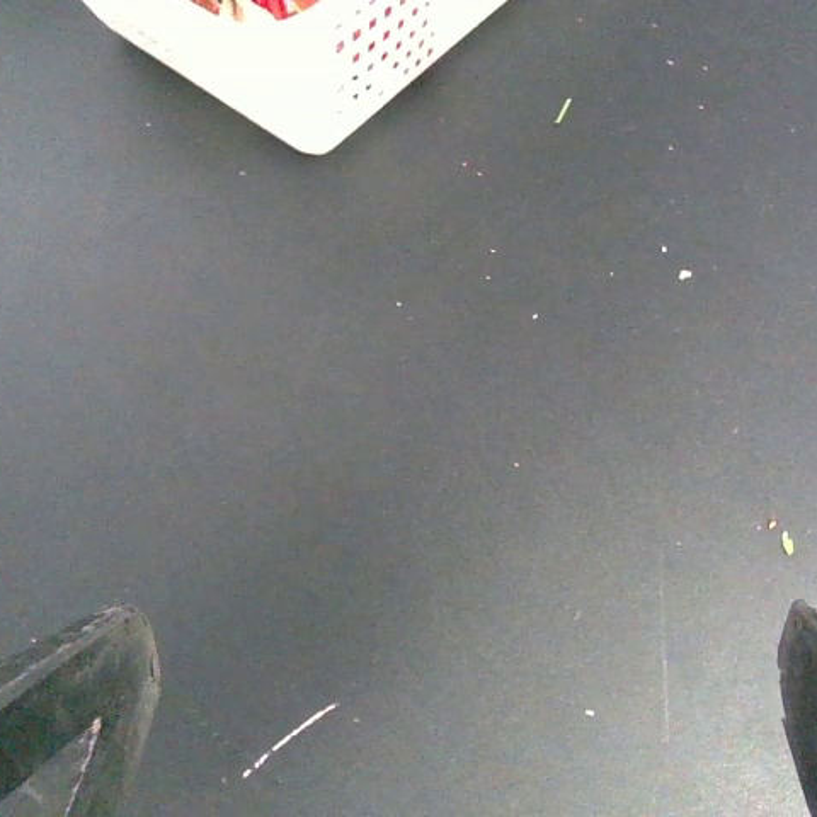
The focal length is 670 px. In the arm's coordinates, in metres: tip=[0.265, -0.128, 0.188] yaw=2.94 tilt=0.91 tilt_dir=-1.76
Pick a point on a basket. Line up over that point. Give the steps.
Basket: at (307, 75)
Going straight down, the gripper lands at: (480, 705)
Error right in the image ≈ -0.081 m
Error up in the image ≈ 0.264 m
Image right, in the arm's axes = (cos(yaw), sin(yaw)) = (cos(2.94), sin(2.94)) = (-0.980, 0.200)
Image up, in the arm's axes = (-sin(yaw), cos(yaw)) = (-0.200, -0.980)
Move = error right * image right + error up * image up = -0.081 * (-0.980, 0.200) + 0.264 * (-0.200, -0.980) = (0.027, -0.275) m
Goal = tip + move = (0.265, -0.128) + (0.027, -0.275) = (0.292, -0.403) m
Length of the move = sqrt(0.027^2 + (-0.275)^2) = 0.276 m
Lined up before moving (within 0.02 m)? 0.276 >= 0.02, so no
